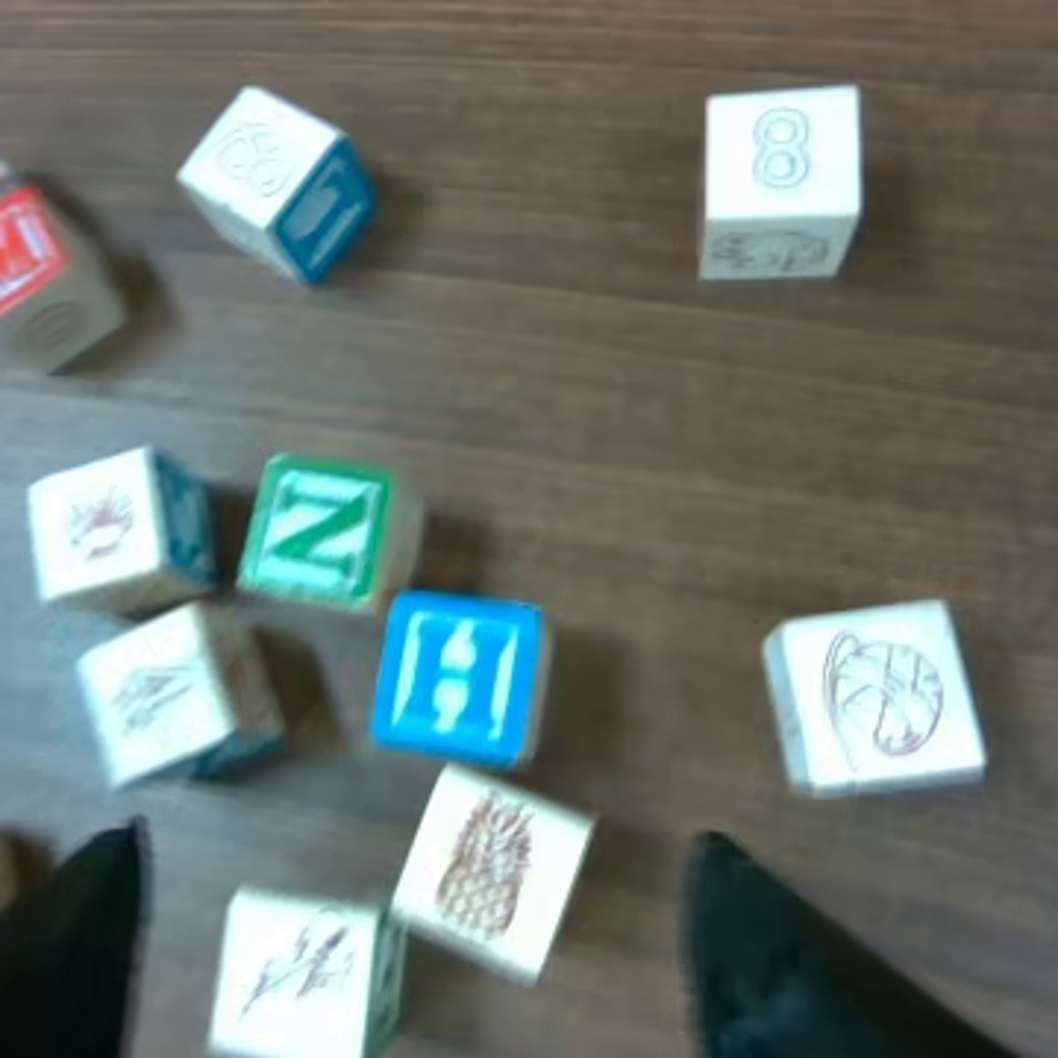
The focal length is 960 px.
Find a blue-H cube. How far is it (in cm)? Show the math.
Pixel: (465, 645)
Endpoints: (383, 665), (543, 690)
Apparent size = sqrt((543 - 383)^2 + (690 - 665)^2) = 162 px
Physical size ≈ 3.2 cm
Distance = focal length * physical size / apparent size = 960 * 3.2 / 162 = 19.0 cm
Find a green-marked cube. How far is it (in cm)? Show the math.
Pixel: (336, 533)
Endpoints: (255, 519), (414, 548)
Apparent size = sqrt((414 - 255)^2 + (548 - 519)^2) = 162 px
Physical size ≈ 3.5 cm
Distance = focal length * physical size / apparent size = 960 * 3.5 / 162 = 20.7 cm
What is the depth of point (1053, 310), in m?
0.207
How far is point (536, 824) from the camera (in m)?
0.178
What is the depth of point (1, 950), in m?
0.067
